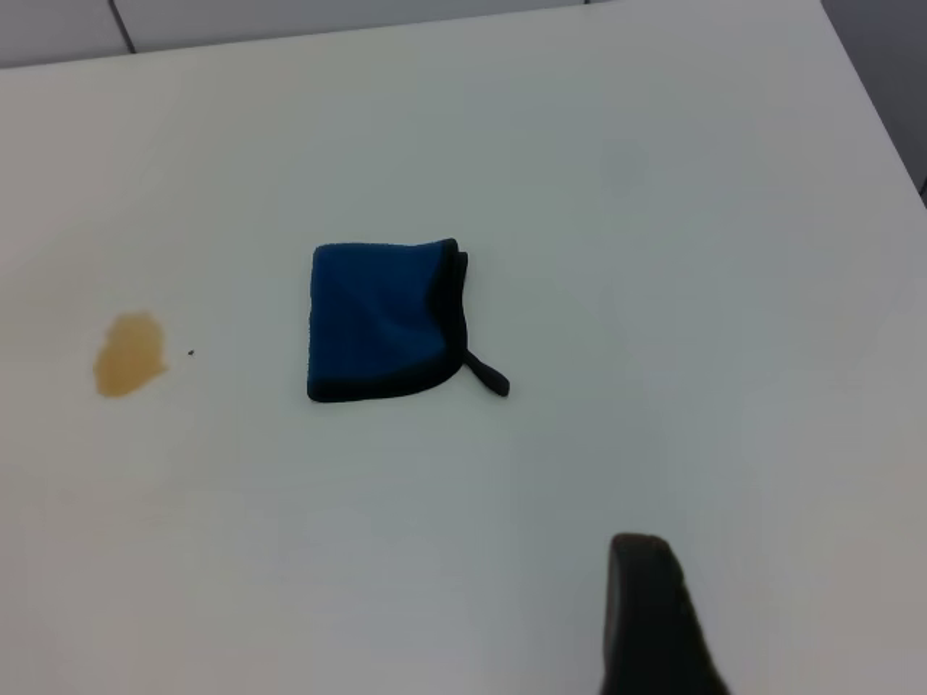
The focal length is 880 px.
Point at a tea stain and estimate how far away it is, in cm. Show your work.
Location: (131, 361)
Edges: (97, 356), (161, 351)
Size in the image = √((161 - 97)² + (356 - 351)²) = 64 px
True size ≈ 4.4 cm
Depth = focal length × true size / size in the image = 880 × 4.4 / 64 = 60.5 cm
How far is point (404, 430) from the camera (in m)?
0.555
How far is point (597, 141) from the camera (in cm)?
69.2
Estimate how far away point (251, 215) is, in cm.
67.4
